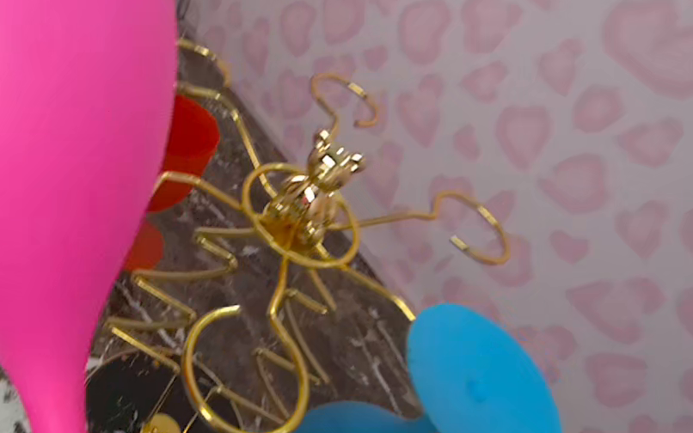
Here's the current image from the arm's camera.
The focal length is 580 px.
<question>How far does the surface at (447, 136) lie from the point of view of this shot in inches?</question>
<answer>Around 28.7 inches.</answer>
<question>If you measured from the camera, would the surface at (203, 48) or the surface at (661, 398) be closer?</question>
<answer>The surface at (661, 398).</answer>
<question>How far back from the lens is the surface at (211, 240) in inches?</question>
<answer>Around 25.7 inches.</answer>
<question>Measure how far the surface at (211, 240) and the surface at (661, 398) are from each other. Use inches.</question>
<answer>Around 18.4 inches.</answer>
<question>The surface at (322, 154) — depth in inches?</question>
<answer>Around 11.2 inches.</answer>
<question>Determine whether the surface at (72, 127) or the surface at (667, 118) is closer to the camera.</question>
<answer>The surface at (72, 127).</answer>
